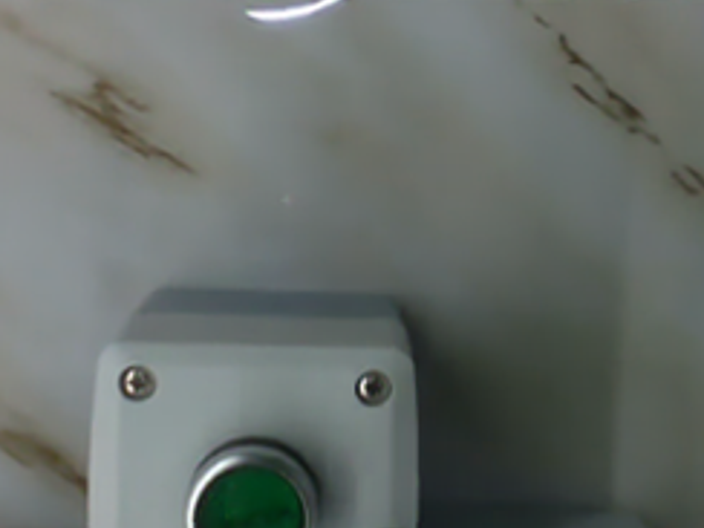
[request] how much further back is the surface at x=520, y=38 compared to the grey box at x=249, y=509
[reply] around 0.077 m
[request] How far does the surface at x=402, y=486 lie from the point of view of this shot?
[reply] around 0.295 m
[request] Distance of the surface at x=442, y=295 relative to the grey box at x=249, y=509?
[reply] around 0.108 m
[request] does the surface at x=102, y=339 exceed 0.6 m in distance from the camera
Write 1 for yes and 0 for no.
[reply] 0
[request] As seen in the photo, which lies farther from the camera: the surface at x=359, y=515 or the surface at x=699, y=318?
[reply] the surface at x=699, y=318
